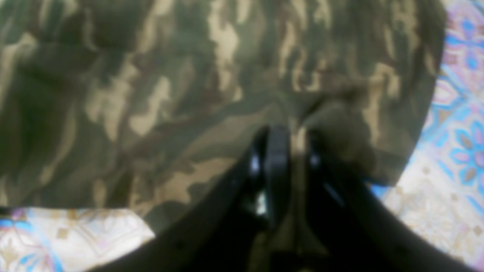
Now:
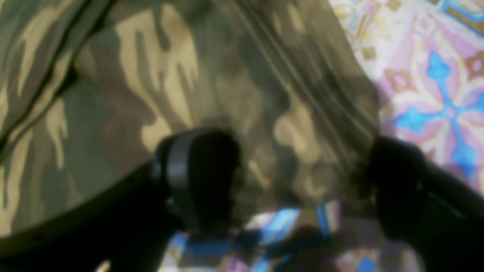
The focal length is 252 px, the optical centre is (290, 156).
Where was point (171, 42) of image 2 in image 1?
out of view
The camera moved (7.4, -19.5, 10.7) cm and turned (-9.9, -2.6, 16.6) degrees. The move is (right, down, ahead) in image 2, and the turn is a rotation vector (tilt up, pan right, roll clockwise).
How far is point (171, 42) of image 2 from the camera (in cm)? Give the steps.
Same point in image 1: out of view, so can't triangulate
Estimated depth ≈ 10.0 cm
